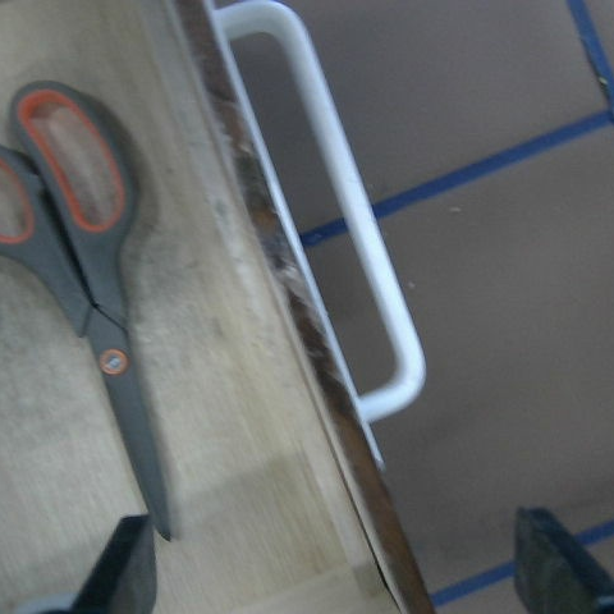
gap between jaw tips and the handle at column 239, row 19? Around 17.6 centimeters.
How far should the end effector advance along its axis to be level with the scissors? Around 9.4 centimeters.
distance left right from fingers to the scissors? 10.9 centimeters to the left.
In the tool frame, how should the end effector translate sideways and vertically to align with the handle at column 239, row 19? 3.0 centimeters to the left / 15.7 centimeters up.
